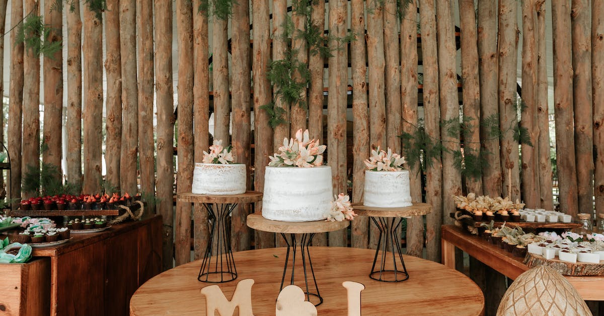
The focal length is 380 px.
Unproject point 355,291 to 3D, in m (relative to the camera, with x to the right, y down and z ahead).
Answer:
(0.14, 0.35, 1.00)

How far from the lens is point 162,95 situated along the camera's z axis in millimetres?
3338

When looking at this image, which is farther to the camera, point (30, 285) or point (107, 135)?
point (107, 135)

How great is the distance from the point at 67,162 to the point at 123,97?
79cm

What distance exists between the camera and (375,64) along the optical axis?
3248mm

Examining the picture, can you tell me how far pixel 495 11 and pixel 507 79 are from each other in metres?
0.60

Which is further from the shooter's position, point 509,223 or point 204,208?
point 204,208

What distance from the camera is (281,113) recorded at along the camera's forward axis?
10.5ft

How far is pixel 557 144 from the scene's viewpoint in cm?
335

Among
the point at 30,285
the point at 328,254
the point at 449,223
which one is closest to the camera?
the point at 30,285

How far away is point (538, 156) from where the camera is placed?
10.9ft

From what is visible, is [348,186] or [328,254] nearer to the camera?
[328,254]

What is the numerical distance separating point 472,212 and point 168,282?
2.06 meters

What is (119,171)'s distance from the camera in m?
3.42

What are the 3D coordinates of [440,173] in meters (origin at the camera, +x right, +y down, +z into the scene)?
(1.17, 0.13, 3.26)

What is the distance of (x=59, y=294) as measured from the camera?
203 centimetres

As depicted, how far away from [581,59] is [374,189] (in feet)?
8.68

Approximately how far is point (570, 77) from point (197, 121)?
3241mm

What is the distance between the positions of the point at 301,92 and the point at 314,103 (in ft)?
0.47

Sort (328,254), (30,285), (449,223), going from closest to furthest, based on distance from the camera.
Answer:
1. (30,285)
2. (328,254)
3. (449,223)

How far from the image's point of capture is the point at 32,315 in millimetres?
1941

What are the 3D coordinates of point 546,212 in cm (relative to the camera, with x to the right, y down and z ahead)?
(179, 40, 281)

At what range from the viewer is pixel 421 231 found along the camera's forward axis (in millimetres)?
3271
